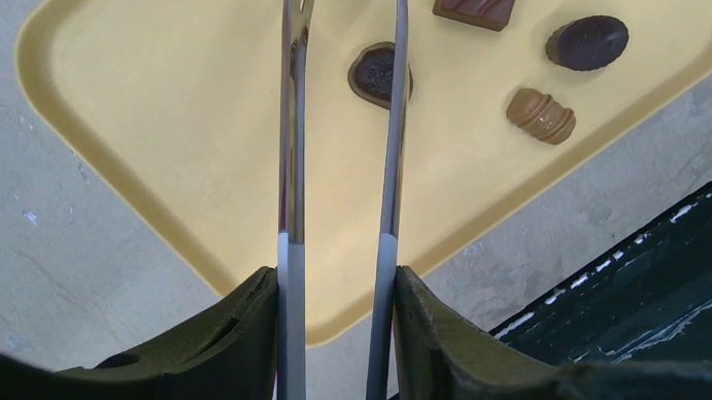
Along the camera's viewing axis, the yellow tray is 21 centimeters out.
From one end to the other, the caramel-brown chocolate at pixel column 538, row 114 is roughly 3 centimeters.
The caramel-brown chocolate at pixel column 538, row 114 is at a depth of 22 centimeters.
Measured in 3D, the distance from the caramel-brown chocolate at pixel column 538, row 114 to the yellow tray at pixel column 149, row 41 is 19 centimeters.
